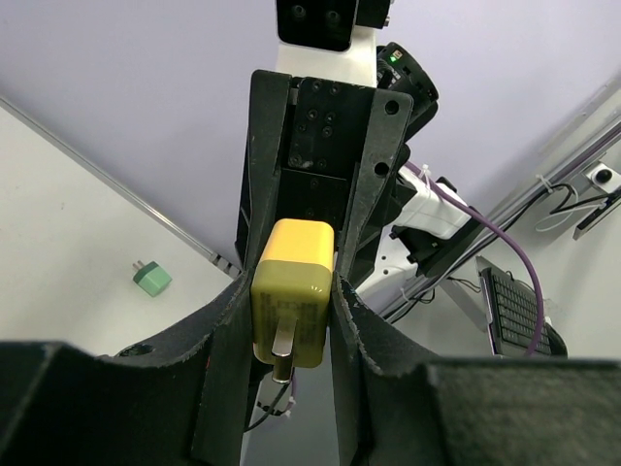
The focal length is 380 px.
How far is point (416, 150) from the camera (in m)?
0.741
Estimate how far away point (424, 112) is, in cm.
29.8
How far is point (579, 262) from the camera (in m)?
0.784
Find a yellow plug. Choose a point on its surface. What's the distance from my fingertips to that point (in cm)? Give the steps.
Where the fingertips would meet: at (293, 280), depth ≈ 14.9 cm
Yellow plug: at (289, 290), depth ≈ 12.6 cm
Ahead = object depth - fingertip depth = 12.6 - 14.9 = -2.3 cm
Right of the fingertips ≈ -0.1 cm
Down from the fingertips ≈ 0.1 cm
Straight-line distance = √(ahead² + right² + down²) = √((-2.3)² + (-0.1)² + 0.1²) = 2.3 cm
